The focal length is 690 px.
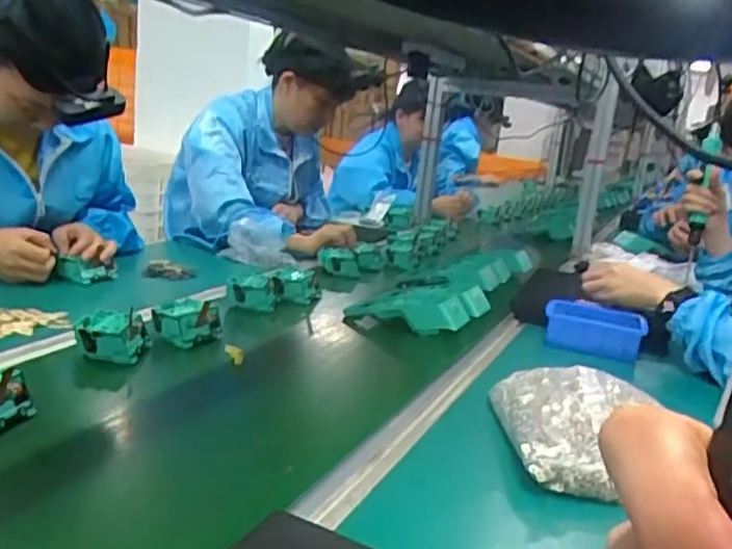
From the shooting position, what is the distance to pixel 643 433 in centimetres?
15.2

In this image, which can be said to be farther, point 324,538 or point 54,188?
point 54,188

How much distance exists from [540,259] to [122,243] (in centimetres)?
130.2

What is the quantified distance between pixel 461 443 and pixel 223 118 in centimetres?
100.3

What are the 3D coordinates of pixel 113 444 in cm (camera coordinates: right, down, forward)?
(-22.9, 15.4, 63.1)

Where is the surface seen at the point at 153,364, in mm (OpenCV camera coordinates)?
(-259, 109, 845)

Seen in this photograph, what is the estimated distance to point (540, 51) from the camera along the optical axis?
1.069 metres

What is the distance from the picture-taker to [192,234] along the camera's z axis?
1.463 meters

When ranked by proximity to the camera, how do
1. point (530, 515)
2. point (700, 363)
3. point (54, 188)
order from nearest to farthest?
point (530, 515) → point (700, 363) → point (54, 188)

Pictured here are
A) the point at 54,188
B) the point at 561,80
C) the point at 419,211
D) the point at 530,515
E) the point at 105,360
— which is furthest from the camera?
the point at 419,211

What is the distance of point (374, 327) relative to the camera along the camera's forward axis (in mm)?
1074

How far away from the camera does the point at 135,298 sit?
1.136 meters

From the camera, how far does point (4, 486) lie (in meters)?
0.571

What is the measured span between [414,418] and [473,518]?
17.3cm

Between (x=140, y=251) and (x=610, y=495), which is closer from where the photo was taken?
(x=610, y=495)

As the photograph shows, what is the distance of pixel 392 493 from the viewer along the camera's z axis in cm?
60.9

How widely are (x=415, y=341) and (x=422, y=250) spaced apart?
58.9 cm

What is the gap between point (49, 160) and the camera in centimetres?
115.0

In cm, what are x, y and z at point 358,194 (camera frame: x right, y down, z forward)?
(-2.5, -25.9, 226.2)

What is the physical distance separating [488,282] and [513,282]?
3.56 inches

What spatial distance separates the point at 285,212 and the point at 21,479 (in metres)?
1.085

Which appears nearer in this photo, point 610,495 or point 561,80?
point 610,495

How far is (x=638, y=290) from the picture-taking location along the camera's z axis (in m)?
1.123
